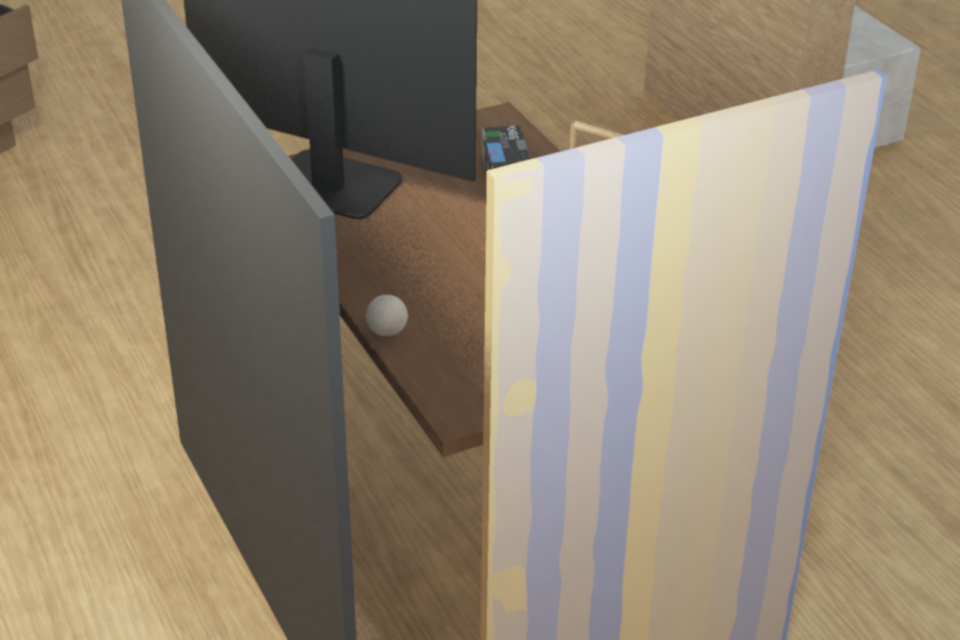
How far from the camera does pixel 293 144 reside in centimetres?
434.2

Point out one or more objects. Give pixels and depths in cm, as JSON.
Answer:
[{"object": "ball", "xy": [386, 315], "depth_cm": 260.2}]

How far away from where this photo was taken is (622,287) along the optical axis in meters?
2.18

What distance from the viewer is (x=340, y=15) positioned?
278.5cm

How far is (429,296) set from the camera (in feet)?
8.97

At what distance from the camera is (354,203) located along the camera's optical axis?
2.94 metres

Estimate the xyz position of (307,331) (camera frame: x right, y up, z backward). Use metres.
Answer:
(-0.241, -0.016, -2.283)

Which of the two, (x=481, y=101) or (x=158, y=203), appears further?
(x=481, y=101)

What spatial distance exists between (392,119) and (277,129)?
253mm

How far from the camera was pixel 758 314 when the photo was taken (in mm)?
2341

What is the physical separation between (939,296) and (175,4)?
2506 mm

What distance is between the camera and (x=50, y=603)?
301.4 cm

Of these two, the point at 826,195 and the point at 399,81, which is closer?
the point at 826,195

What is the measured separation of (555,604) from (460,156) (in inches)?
31.98

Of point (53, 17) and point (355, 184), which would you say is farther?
point (53, 17)

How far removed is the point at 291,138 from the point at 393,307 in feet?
6.09

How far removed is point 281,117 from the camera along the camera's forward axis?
296.9 centimetres

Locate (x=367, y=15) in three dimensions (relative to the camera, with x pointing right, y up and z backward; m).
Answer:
(-0.190, 0.515, -2.761)
